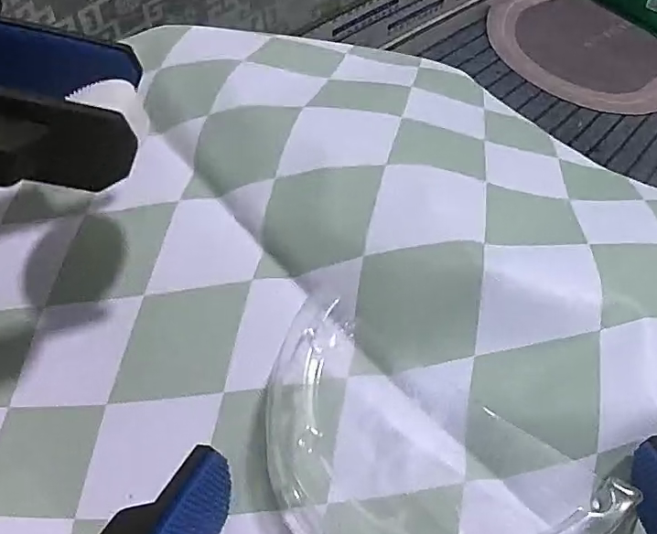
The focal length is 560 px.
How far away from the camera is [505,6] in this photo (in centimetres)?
95.9

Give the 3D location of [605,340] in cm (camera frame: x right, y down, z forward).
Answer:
(6.3, 1.7, 11.8)

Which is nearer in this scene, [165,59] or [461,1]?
[165,59]

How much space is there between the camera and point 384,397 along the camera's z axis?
126 mm

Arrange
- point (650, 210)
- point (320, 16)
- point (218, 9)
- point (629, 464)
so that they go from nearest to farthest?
point (629, 464), point (650, 210), point (218, 9), point (320, 16)

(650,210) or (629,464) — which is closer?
(629,464)

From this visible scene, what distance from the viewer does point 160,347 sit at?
0.137 m

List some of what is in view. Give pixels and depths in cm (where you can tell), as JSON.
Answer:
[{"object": "clear plastic lid", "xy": [439, 459]}, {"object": "checked cloth", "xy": [338, 185], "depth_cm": 14.9}]

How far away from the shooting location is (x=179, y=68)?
0.604 feet

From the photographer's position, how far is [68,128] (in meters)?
0.101

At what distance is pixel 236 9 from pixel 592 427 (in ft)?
2.061

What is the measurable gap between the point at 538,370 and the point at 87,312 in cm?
11.6

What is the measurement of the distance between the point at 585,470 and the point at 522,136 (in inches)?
5.13

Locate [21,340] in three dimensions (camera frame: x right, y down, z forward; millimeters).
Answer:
(-86, 19, 139)

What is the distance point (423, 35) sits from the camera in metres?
0.878

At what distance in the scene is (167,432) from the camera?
126 millimetres

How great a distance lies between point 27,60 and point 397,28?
80.3 cm

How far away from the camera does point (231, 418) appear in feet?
0.416
